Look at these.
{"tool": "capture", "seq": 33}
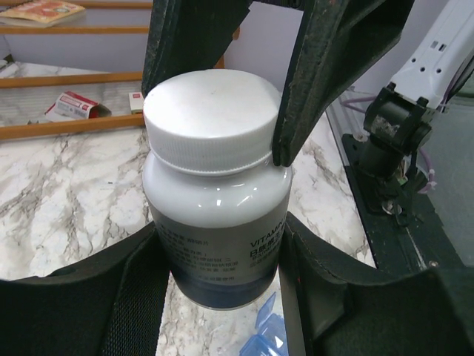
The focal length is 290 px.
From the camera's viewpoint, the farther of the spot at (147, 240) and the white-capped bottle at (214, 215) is the spot at (147, 240).
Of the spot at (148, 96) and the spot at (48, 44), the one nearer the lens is the spot at (148, 96).
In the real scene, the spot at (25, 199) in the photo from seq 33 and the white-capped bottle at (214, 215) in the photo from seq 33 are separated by 0.415 m, point to point.
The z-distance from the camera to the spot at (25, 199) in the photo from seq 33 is 0.385 m.
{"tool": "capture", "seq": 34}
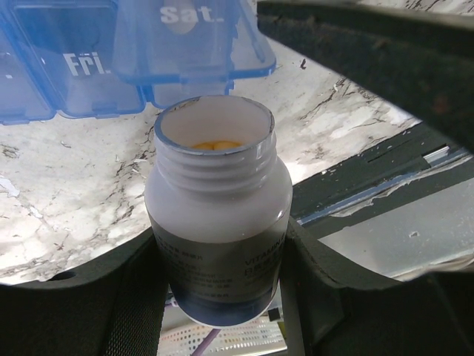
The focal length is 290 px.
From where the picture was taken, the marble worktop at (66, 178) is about 0.157 m away.
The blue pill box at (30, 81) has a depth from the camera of 0.083 m.
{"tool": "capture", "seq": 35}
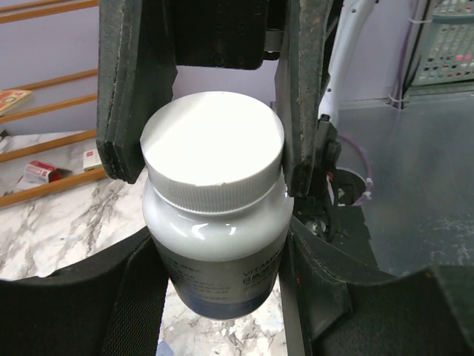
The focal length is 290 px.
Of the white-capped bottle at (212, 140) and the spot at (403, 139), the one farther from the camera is the spot at (403, 139).
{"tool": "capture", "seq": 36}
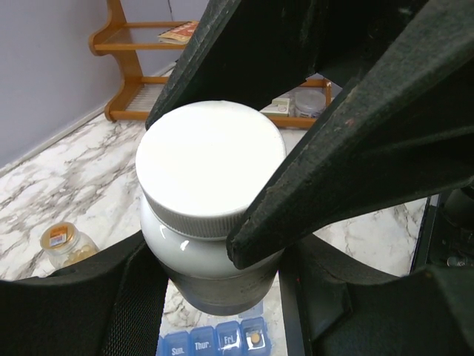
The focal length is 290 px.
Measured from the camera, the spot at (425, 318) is 0.038 m away.
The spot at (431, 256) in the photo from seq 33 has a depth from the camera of 0.388 m.
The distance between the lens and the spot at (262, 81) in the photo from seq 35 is 0.700 m.
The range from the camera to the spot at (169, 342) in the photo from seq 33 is 0.284 m.
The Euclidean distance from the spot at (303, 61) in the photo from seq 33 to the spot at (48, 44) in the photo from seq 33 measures 0.788 m.
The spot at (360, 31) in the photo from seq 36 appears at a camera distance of 0.100 m.
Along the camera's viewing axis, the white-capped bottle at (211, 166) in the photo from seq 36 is 0.071 m out.
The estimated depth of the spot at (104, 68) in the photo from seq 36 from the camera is 0.704 m.
